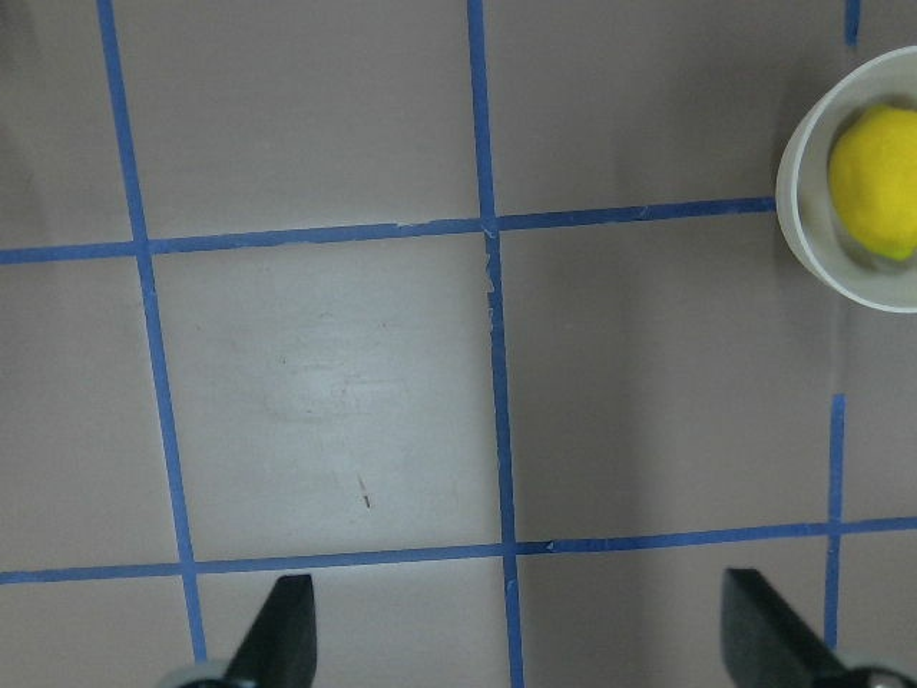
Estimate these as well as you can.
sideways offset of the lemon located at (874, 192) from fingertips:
0.233 m to the right
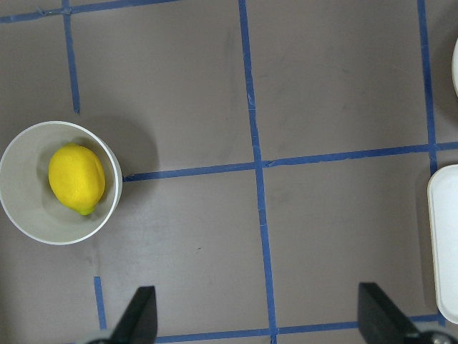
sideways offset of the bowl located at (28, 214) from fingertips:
0.276 m to the left
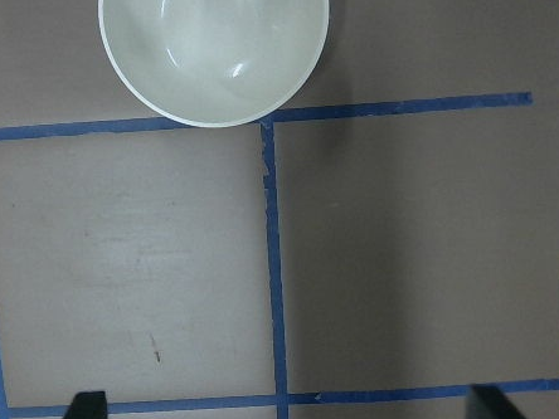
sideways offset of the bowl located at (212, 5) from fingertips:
0.034 m to the left
